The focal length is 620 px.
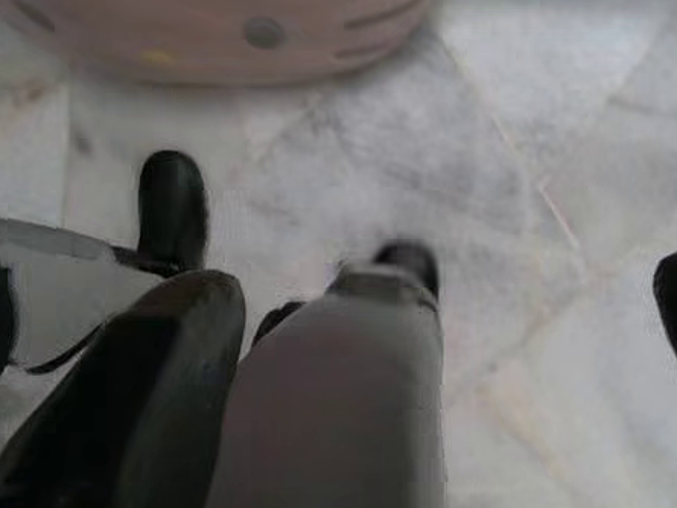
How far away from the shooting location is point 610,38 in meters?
0.558

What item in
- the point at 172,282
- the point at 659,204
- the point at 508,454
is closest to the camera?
the point at 172,282

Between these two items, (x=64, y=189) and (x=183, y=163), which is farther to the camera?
(x=64, y=189)

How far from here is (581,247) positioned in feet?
1.905

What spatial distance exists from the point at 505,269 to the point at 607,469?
0.740 feet

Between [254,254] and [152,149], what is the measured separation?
0.495 ft

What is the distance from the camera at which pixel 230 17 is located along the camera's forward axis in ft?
1.440

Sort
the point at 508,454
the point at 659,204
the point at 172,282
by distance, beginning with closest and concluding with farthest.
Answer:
the point at 172,282 → the point at 659,204 → the point at 508,454

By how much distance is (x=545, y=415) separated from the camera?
603 millimetres

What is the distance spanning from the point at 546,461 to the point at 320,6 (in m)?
0.478

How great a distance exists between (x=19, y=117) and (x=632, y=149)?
0.621 metres

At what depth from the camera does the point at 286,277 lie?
0.628m

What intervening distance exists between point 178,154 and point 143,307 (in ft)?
1.834

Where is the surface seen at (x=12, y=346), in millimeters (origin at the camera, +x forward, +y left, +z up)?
(294, 156, -44)

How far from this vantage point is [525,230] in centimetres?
58.6

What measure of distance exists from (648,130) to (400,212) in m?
0.244

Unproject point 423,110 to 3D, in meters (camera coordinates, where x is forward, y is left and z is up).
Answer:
(0.587, -0.083, 0.140)

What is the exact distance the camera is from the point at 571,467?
1.990ft

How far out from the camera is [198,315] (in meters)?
0.082

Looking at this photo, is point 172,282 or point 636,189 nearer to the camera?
point 172,282

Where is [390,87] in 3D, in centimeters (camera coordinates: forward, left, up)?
(58.9, -5.0, 16.3)

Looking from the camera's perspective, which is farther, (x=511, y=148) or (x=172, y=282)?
(x=511, y=148)

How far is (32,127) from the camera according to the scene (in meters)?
0.647
